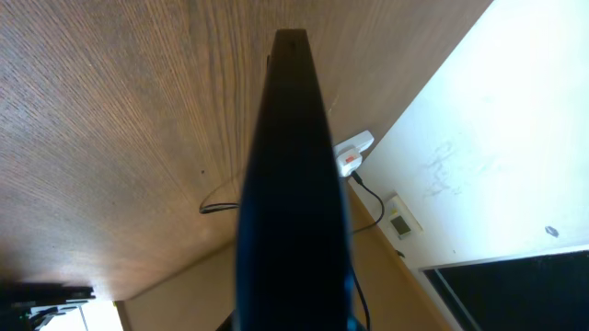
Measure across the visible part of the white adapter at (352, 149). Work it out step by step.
True size ≈ 5.8 cm
Opposite edges: (348, 139), (360, 164)
Apparent size = √((360 - 348)² + (164 - 139)²) = 28 px
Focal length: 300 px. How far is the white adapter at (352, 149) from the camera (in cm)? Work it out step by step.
Depth = focal length × true size / apparent size = 300 × 5.8 / 28 = 62.1 cm
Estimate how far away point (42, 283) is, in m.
0.434
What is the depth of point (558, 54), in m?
0.380
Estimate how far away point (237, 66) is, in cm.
25.6
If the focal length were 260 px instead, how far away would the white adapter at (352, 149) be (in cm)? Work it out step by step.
Depth = focal length × true size / apparent size = 260 × 5.8 / 28 = 53.9 cm
